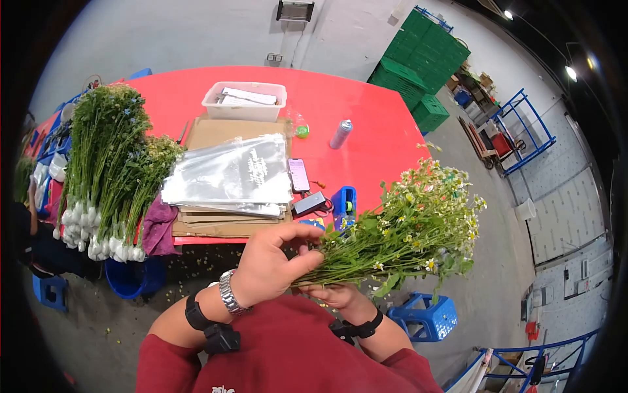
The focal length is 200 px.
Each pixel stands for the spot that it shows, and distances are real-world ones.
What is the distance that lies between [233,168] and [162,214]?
0.344 metres

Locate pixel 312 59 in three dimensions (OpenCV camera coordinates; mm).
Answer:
(-93, -1663, 1852)

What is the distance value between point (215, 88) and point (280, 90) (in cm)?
36.4

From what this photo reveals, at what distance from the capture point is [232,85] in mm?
885

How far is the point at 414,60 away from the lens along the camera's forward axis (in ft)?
6.976

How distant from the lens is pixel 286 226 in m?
0.256

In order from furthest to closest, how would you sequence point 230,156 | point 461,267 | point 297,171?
1. point 297,171
2. point 230,156
3. point 461,267

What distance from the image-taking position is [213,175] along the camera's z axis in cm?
65.5

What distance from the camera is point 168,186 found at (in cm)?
60.7

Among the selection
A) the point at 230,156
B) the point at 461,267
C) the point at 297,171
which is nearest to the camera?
the point at 461,267

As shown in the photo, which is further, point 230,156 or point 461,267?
point 230,156

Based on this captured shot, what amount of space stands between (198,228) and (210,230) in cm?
4.9

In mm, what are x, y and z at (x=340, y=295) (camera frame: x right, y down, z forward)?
(32, 147, 306)

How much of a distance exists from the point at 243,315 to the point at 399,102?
5.934 feet

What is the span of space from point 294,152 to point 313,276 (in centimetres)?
81.9

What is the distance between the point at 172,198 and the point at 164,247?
199 mm

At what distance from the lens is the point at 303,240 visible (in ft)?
0.949

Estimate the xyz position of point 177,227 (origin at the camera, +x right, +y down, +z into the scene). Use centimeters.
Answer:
(-54.4, 8.6, 62.5)

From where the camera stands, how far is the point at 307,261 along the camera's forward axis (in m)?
0.242

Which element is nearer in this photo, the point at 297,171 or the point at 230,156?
the point at 230,156

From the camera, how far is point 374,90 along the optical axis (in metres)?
1.478

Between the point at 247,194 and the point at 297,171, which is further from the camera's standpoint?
the point at 297,171

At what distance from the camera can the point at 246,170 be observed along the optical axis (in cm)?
71.8
